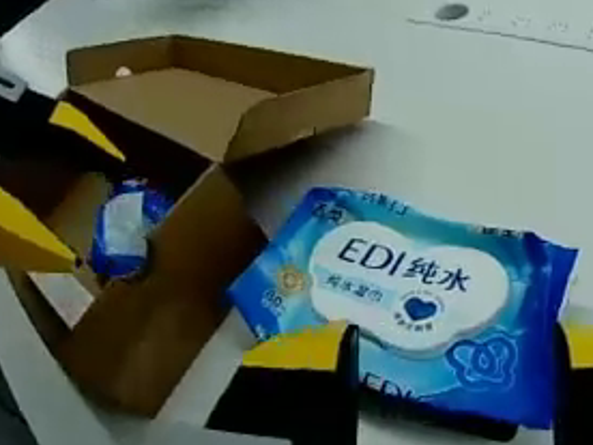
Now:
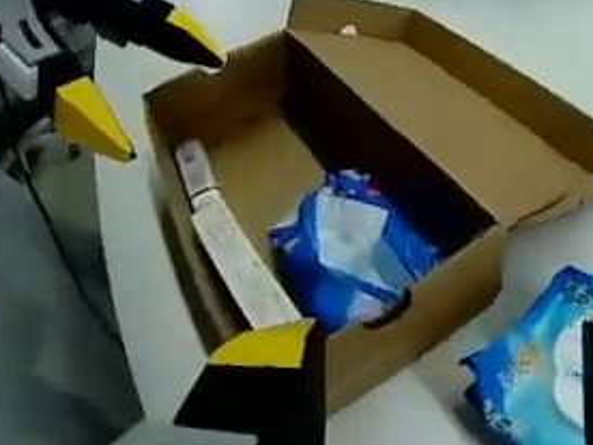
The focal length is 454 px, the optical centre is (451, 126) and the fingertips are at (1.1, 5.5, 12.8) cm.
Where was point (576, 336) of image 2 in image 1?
[331, 247]
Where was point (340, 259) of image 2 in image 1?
[119, 245]
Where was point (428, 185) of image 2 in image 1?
[186, 167]
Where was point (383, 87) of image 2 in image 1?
[151, 105]
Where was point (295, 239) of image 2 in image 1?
[90, 247]
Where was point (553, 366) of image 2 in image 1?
[310, 278]
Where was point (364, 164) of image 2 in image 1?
[144, 172]
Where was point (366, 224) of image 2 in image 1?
[131, 210]
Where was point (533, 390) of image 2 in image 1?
[300, 307]
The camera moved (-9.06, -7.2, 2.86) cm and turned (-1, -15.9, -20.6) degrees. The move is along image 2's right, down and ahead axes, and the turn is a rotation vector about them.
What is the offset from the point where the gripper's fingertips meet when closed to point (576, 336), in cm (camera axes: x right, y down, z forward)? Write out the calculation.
In image 1: (331, 247)
Lens distortion: too large to triangulate
Estimated depth: about 23.1 cm
Right of the camera: about 7.2 cm
Down from the camera: about 11.9 cm
From the fingertips = (right, down, depth) - fingertips = (7.2, 11.9, 23.1) - (1.1, 5.5, 12.8) = (6.1, 6.4, 10.3) cm
If I closed now, would that point be between the fingertips? no
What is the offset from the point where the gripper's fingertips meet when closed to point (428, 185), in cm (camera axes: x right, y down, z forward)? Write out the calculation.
In image 1: (186, 167)
Lens distortion: too large to triangulate
Estimated depth: about 27.9 cm
Right of the camera = (x - centre x) * depth / focal length = (428 - 451) * 27.9 / 454 = -1.4 cm
Down from the camera = (y - centre y) * depth / focal length = (185 - 126) * 27.9 / 454 = 3.6 cm
From the fingertips = (right, down, depth) - fingertips = (-1.4, 3.6, 27.9) - (1.1, 5.5, 12.8) = (-2.5, -1.9, 15.1) cm
If I closed now, would that point be between the fingertips? no
